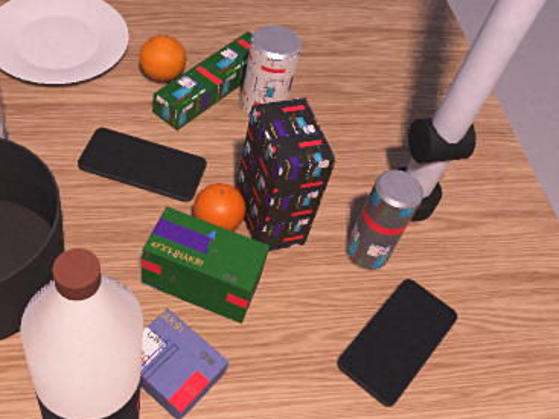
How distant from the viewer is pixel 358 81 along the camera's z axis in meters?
1.055

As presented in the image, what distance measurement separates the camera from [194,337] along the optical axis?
72.5 centimetres

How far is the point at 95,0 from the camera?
1.040m

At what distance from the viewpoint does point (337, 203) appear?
2.973 ft

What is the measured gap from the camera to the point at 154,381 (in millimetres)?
689

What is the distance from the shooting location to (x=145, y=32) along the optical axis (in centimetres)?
104.1

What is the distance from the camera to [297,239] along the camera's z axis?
33.15 inches

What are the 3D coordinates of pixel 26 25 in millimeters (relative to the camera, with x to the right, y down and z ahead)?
(-378, -276, 1001)

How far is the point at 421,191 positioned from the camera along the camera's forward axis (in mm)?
763

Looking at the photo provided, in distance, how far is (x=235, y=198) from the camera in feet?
2.664

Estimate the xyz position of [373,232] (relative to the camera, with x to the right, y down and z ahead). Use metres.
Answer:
(0.106, 0.026, 0.792)

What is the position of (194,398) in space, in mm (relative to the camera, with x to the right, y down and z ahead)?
(-85, 188, 688)
